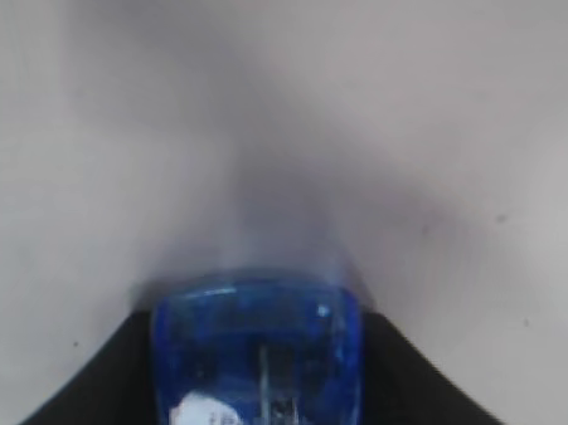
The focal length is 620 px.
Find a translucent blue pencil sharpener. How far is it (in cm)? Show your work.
Pixel: (257, 355)
Endpoints: (156, 389), (360, 389)
Size in pixels = 360 - 156 = 204 px
Actual size ≈ 3.4 cm
Depth = focal length × actual size / size in pixels = 620 × 3.4 / 204 = 10.3 cm
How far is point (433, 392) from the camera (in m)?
0.09
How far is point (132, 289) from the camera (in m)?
0.11
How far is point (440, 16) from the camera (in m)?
0.10
